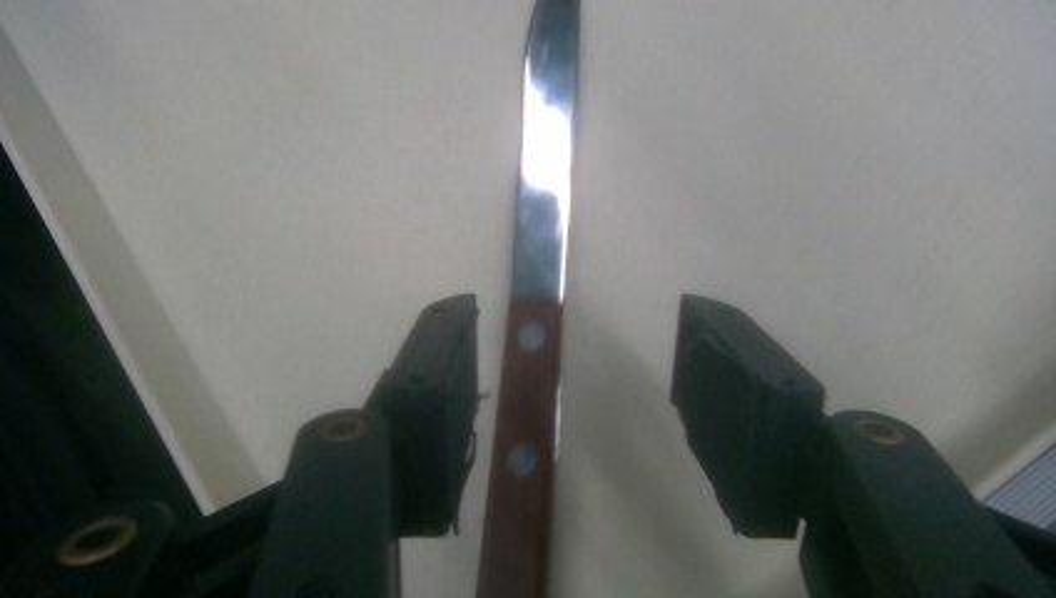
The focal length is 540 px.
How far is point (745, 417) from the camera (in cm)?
7.4
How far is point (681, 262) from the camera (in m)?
0.138
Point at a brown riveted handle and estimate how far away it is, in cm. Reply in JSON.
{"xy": [519, 454], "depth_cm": 12.8}
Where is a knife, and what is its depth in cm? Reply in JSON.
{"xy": [556, 56], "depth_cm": 14.9}
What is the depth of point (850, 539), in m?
0.059
